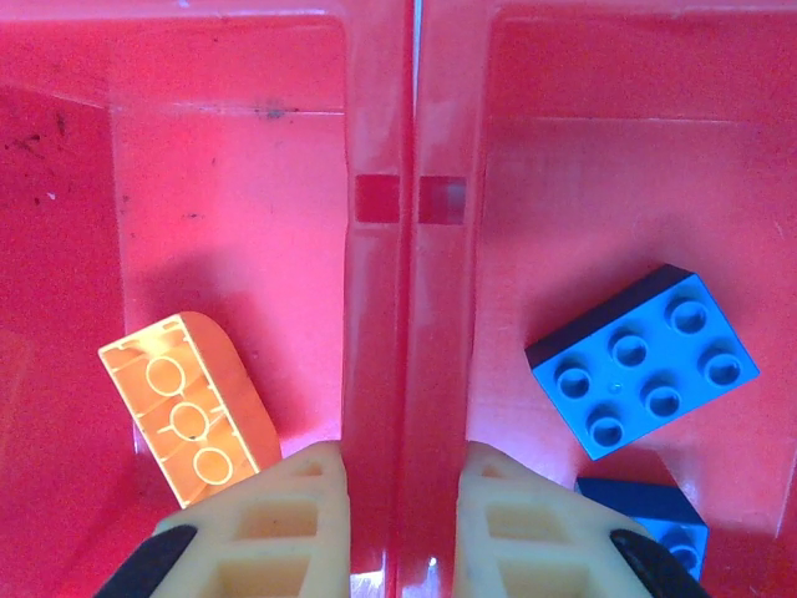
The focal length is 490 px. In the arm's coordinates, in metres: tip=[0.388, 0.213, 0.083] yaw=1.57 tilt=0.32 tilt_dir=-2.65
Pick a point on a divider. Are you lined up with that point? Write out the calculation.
Divider: pixel (404, 288)
Where the gripper would land: (403, 473)
Gap right in the image ≈ 0.002 m
Gap up in the image ≈ 0.038 m
Image right, in the arm's axes = (cos(yaw), sin(yaw)) = (cos(1.57), sin(1.57)) = (0.001, 1.000)
Image up, in the arm's axes = (-sin(yaw), cos(yaw)) = (-1.000, 0.001)
Move = gap right × image right + gap up × image up = 0.002 × (0.001, 1.000) + 0.038 × (-1.000, 0.001) = (-0.038, 0.002) m
New position = tip + move = (0.388, 0.213) + (-0.038, 0.002) = (0.350, 0.215) m
Distance to move = √((-0.038)² + 0.002²) = 0.038 m
Lined up (within 0.02 m)? 0.038 ≥ 0.02, so no
